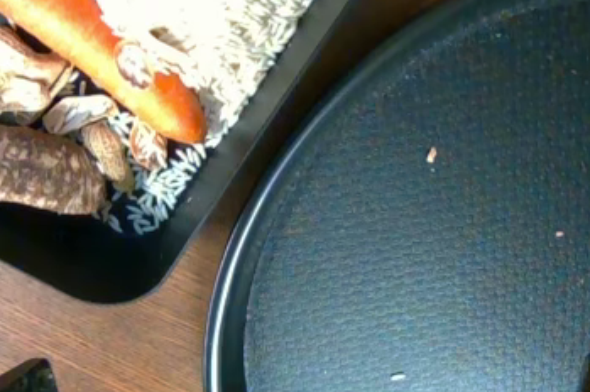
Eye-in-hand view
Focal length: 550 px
The shallow black tray @ (101, 267) closer than 9 inches to the fingertips? Yes
